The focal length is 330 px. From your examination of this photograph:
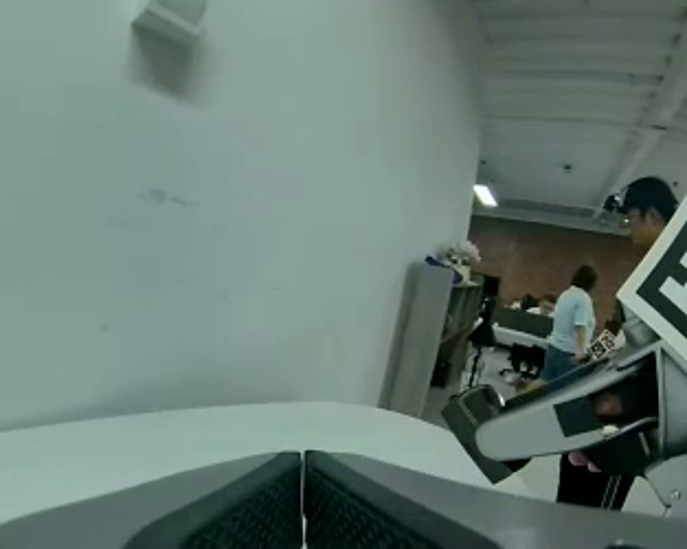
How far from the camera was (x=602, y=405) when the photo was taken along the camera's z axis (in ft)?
0.497

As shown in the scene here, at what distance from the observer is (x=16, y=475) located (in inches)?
8.50

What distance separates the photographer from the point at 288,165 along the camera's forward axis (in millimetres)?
641

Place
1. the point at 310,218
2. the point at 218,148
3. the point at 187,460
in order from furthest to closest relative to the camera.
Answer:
the point at 310,218, the point at 218,148, the point at 187,460

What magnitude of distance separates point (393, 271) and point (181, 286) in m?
0.812

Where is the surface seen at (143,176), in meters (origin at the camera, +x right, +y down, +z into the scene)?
(-0.272, -0.139, 0.401)

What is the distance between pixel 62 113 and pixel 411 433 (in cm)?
69.8

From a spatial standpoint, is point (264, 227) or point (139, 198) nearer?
point (139, 198)

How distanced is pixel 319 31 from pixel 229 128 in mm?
354

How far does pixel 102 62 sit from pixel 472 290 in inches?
64.19

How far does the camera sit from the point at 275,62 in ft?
1.848

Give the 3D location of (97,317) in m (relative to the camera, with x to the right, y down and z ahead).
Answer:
(-0.328, 0.056, 0.372)

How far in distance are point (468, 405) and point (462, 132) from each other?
1.781 meters

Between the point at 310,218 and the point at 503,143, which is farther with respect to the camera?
the point at 503,143

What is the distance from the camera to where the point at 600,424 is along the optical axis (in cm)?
15.1

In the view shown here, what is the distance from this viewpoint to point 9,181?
10.15 inches

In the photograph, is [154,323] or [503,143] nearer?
[154,323]

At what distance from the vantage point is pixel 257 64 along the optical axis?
530mm

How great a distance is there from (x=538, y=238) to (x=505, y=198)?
0.817 metres

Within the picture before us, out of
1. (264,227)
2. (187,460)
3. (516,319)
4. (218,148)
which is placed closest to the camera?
(187,460)

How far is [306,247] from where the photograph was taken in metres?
0.731

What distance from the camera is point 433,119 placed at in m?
1.296

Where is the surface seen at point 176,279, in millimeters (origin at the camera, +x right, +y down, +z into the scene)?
(-255, 7, 471)
